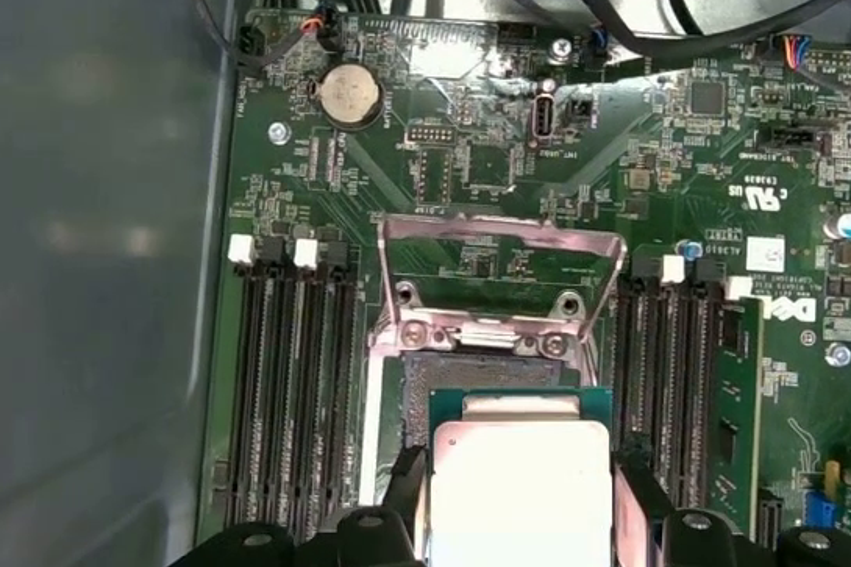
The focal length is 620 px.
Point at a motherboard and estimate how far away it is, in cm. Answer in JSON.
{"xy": [455, 169], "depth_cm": 21.2}
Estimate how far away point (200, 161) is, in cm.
19.5
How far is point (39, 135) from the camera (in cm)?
12.2
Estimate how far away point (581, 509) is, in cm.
14.6
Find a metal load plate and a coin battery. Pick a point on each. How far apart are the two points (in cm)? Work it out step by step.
Metal load plate: at (503, 258), depth ≈ 21.0 cm
Coin battery: at (350, 96), depth ≈ 20.7 cm
Offset across the image ≈ 7.5 cm
Depth offset = 21.0 - 20.7 = 0.3 cm
Total distance = √(offset across the image² + depth offset²) = √(7.5² + 0.3²) = 7.5 cm
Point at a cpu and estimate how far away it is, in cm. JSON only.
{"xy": [519, 500], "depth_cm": 14.6}
